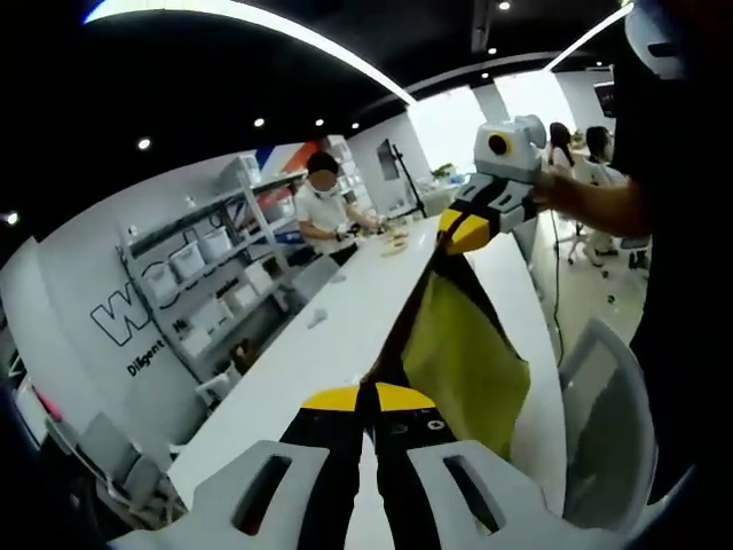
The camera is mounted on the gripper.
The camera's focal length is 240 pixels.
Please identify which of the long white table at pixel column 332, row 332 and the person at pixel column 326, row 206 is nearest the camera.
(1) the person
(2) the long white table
(2) the long white table
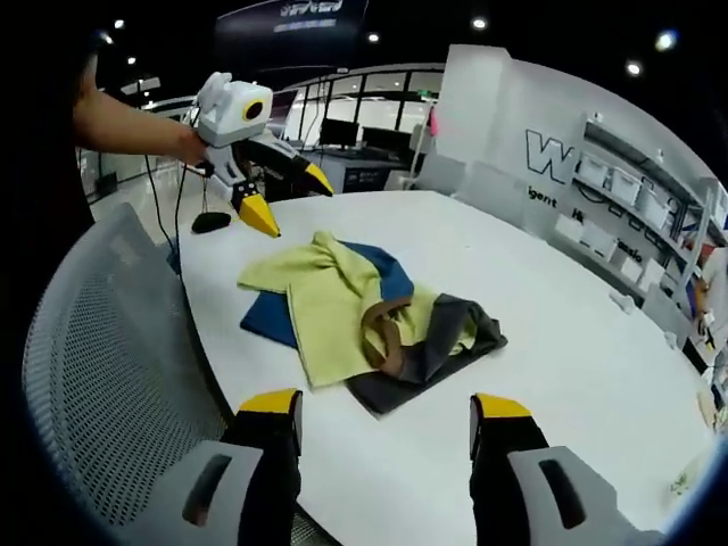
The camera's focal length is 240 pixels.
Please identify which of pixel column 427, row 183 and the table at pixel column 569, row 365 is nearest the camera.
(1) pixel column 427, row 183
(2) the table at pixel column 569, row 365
(2) the table at pixel column 569, row 365
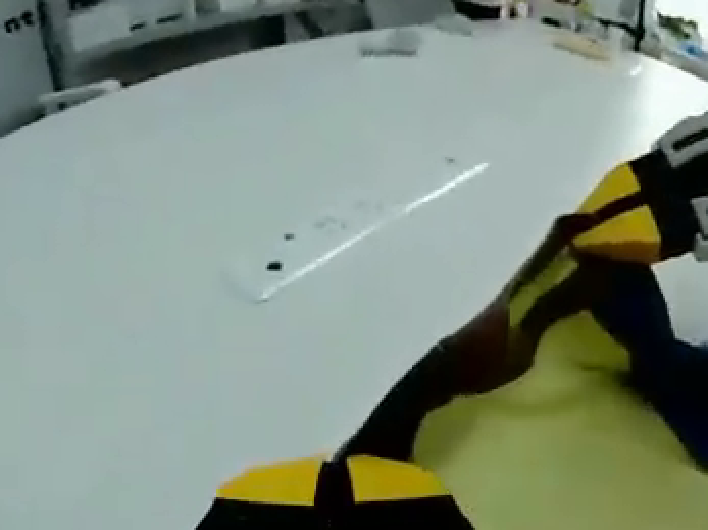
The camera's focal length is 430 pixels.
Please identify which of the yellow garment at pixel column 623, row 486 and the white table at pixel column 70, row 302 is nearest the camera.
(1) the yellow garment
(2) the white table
(1) the yellow garment
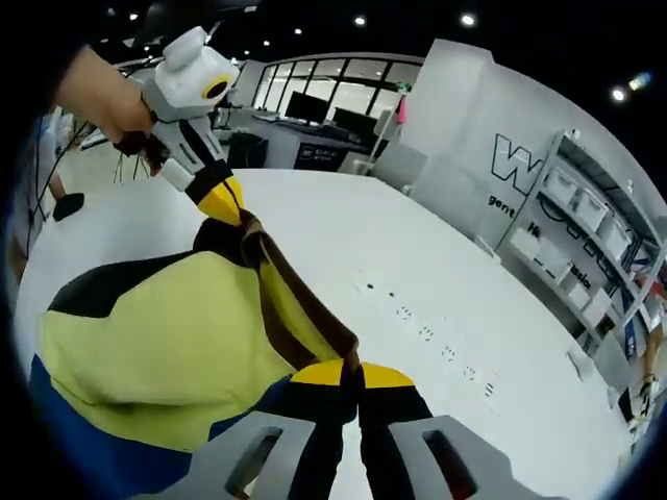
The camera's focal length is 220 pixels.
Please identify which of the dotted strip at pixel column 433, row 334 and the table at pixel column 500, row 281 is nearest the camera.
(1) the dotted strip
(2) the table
(1) the dotted strip
